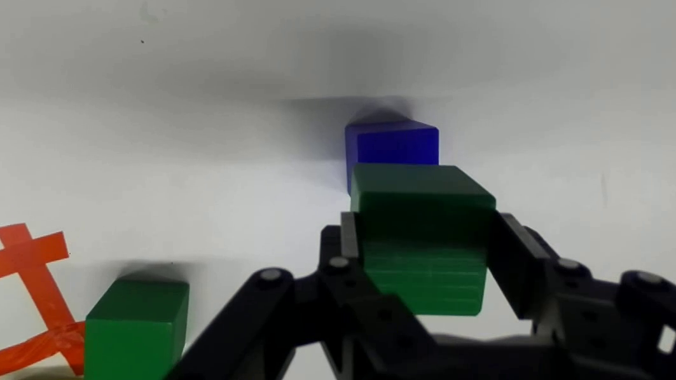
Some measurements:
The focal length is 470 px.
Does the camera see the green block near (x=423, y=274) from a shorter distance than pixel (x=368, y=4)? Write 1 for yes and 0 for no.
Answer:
1
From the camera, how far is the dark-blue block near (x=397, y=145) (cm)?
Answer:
roughly 26.1 centimetres
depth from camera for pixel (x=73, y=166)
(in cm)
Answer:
roughly 29.4 centimetres
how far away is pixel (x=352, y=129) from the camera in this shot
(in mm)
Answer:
roughly 284 millimetres
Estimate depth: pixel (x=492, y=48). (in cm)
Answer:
roughly 30.6 centimetres
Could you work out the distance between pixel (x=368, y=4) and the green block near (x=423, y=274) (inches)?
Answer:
roughly 7.4 inches
